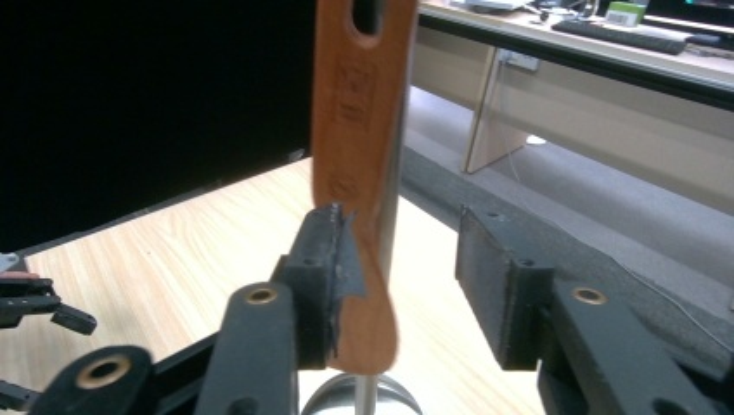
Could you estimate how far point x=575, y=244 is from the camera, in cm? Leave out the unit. 193.4
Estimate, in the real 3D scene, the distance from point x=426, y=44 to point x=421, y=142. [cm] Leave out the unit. 66.3
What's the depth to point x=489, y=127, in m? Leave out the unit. 2.183
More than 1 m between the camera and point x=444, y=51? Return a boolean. True
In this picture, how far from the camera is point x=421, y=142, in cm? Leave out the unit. 258.0
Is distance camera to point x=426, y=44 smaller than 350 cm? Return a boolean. True
